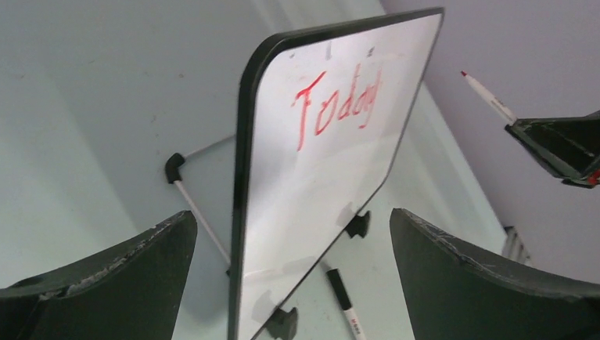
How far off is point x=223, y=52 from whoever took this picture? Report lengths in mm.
Point x=223, y=52 sits about 362mm away.

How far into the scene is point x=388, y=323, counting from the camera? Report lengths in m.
It's about 0.374m away.

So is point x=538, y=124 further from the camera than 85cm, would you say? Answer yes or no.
no

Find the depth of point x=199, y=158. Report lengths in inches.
It's roughly 11.5in from the lens.

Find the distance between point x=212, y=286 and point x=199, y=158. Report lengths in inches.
4.2in or so.

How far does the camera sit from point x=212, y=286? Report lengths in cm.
Depth: 25.7cm.

